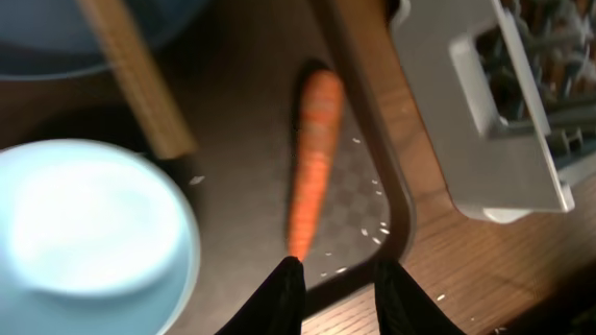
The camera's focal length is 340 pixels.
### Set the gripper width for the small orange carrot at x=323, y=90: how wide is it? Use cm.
2.1 cm.

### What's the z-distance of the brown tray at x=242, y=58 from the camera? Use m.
0.231 m.

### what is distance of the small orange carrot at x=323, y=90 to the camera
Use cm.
21.8 cm.

